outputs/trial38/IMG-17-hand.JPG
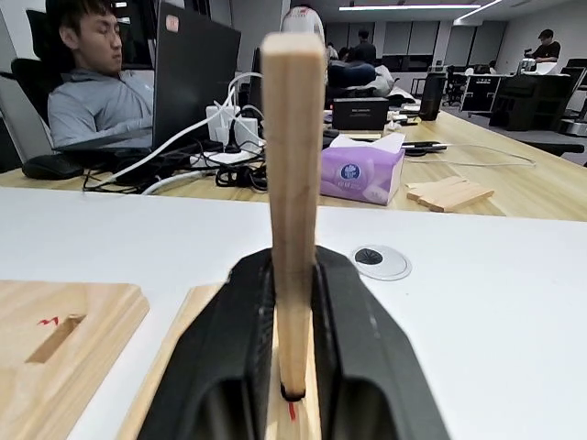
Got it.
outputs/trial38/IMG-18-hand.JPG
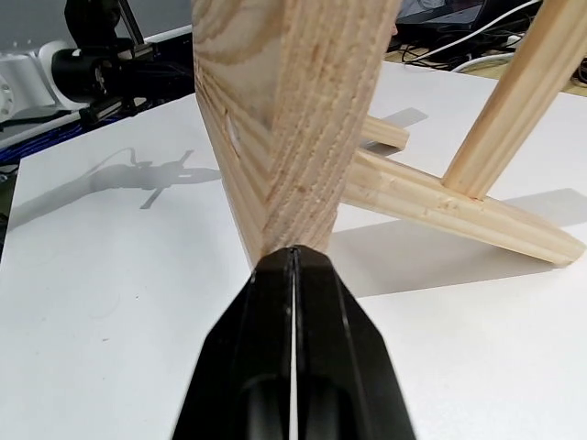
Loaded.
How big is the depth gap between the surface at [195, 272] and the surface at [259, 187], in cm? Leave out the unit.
15.6
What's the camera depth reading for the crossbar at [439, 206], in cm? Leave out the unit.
15.2
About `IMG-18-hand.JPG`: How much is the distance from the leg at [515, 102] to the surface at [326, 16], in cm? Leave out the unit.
10.9
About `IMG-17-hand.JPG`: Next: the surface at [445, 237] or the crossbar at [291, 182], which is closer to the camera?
crossbar at [291, 182]
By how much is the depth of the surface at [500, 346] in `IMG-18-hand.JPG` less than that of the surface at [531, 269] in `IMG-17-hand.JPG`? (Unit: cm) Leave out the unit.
8.9
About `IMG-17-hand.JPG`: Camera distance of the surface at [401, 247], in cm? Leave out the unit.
29.2
